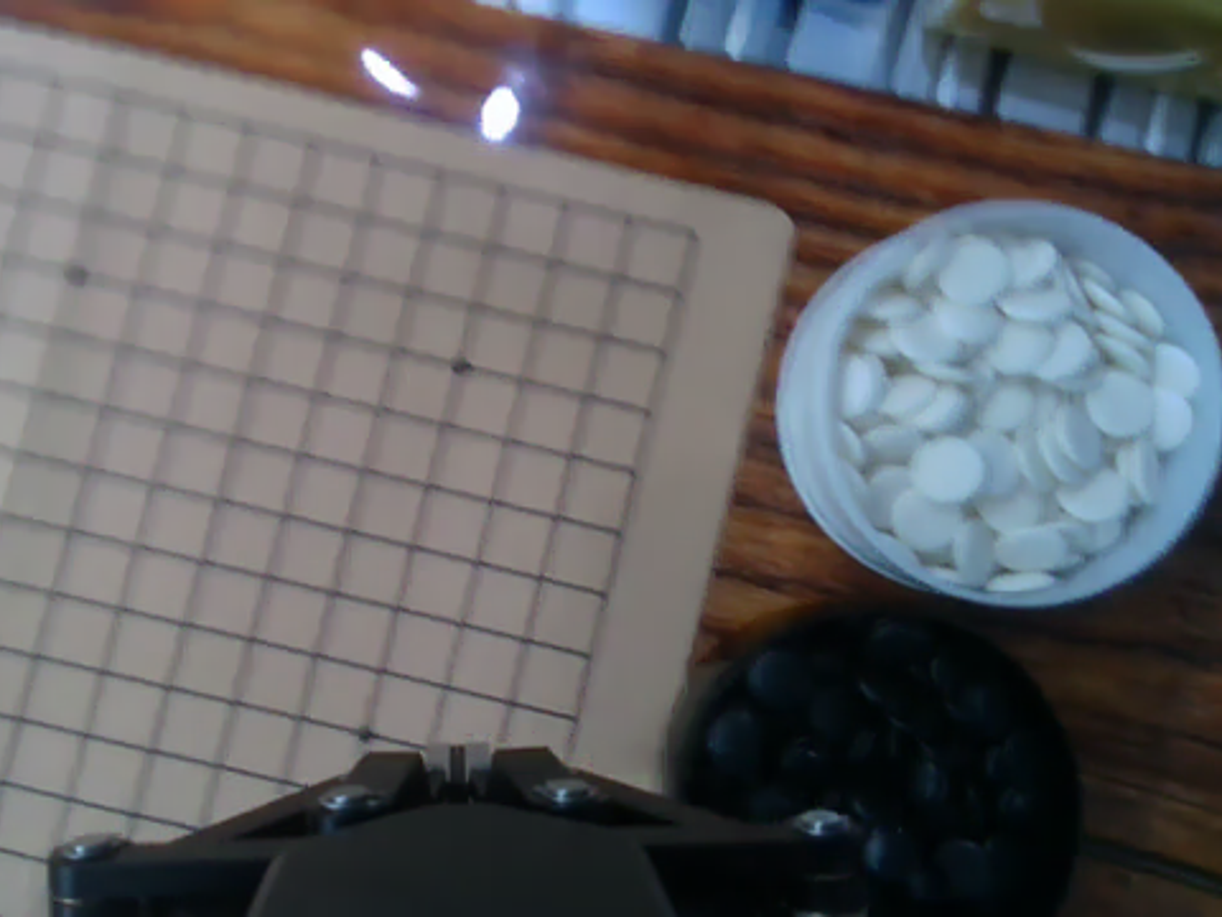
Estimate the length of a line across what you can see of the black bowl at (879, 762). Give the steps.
Physical span ≈ 12.1 cm
Edge pixels: (740, 663), (1073, 866)
Apparent span = √((1073 - 740)² + (866 - 663)²) = 390 px
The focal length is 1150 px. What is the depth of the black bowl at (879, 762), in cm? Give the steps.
Distance = focal length · physical span / apparent span = 1150 · 12.1 / 390 = 35.7 cm
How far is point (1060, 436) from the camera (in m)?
0.36
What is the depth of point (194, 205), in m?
0.41
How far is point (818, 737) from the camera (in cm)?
36.6
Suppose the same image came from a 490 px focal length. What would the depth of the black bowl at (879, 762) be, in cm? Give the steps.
Distance = focal length · physical span / apparent span = 490 · 12.1 / 390 = 15.2 cm
